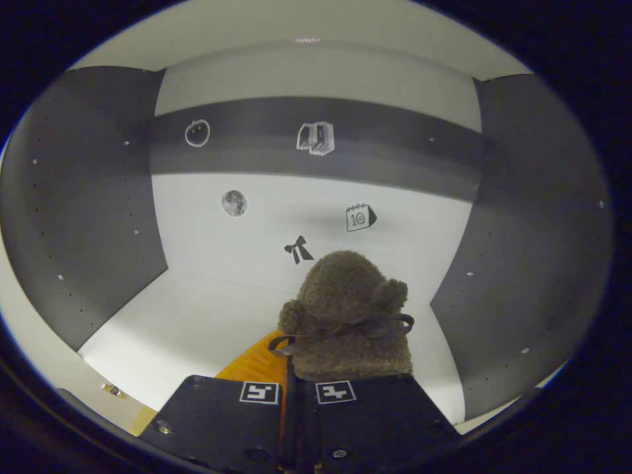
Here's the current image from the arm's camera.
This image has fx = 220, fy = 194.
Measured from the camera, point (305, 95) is 0.209 metres away.
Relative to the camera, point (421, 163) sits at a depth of 0.236 metres.
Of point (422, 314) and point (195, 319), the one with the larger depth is point (422, 314).
